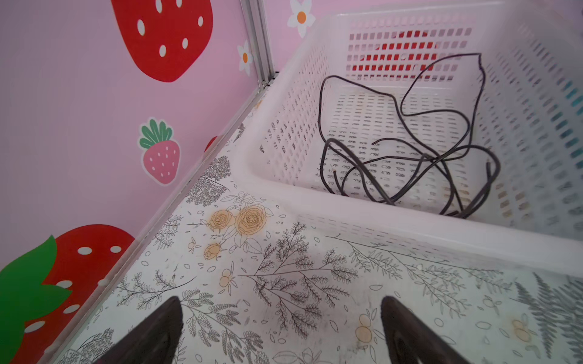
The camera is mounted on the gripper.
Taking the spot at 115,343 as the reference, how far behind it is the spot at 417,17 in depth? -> 9.9 cm
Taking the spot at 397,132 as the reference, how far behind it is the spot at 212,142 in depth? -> 12.5 cm
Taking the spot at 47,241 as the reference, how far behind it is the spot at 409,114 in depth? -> 6.2 cm
